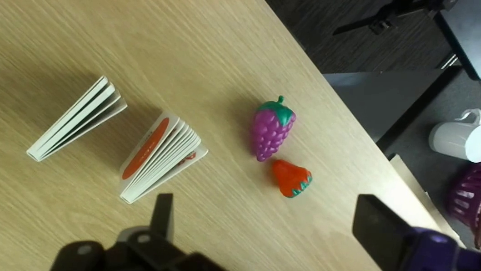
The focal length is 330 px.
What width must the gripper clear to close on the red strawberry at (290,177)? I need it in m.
0.052 m.
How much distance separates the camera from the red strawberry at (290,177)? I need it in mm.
429 mm.
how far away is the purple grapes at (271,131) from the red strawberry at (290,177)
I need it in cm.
7.4 cm.
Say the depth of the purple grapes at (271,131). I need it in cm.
39.2 cm.
